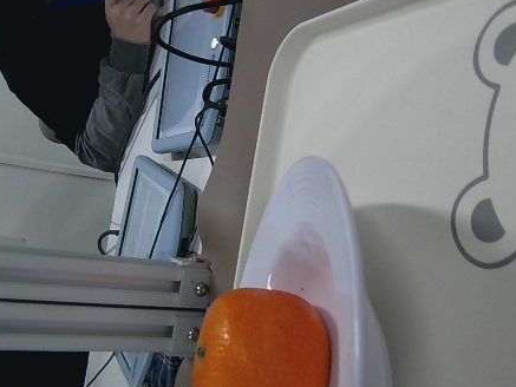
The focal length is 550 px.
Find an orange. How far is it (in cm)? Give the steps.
Pixel: (262, 352)
Edge pixels: (194, 355), (329, 374)
Size in pixels = sqrt((329 - 194)**2 + (374 - 355)**2) = 136 px
True size ~ 4.9 cm
Distance = focal length * true size / size in pixels = 550 * 4.9 / 136 = 19.8 cm
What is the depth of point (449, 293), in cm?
21.6
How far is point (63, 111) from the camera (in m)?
1.117
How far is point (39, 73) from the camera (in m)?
1.088
